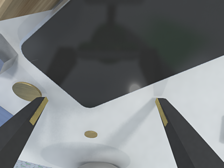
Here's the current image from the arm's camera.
> What is the depth value of pixel (30, 157) (mm)? Leave out the unit.
228
> what is distance of the phone seen at (123, 44) to the camera
Measure in mm. Leave out the unit.
67
> What's nearer the camera in this picture, pixel (221, 53) or the coin seen at (26, 91)?
pixel (221, 53)
> Tell me how far into the scene pixel (50, 127) sits, measured from the camera. Measure in mm. Leave out the unit.
148
> What is the depth value of pixel (76, 56) (mm)? Leave out the unit.
72
> Tell me how far it is between pixel (221, 53) and the phone seen at (123, 44). Measure in mm. Leave out the unit.
64
> How much depth separates pixel (102, 123) from pixel (43, 156) (mm)? Leave out the unit.
82
